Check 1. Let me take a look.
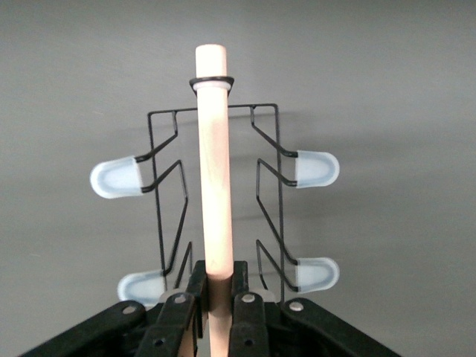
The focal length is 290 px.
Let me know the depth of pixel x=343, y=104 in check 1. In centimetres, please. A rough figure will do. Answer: 38
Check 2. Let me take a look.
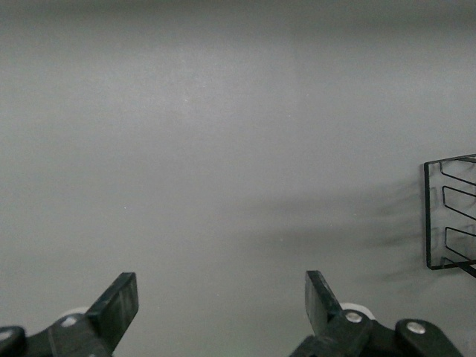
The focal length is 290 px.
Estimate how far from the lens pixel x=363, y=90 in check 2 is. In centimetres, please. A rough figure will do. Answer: 54
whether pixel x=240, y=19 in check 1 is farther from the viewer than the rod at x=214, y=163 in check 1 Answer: Yes
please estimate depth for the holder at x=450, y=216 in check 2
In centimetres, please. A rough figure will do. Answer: 58
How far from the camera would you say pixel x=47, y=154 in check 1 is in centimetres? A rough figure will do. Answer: 40
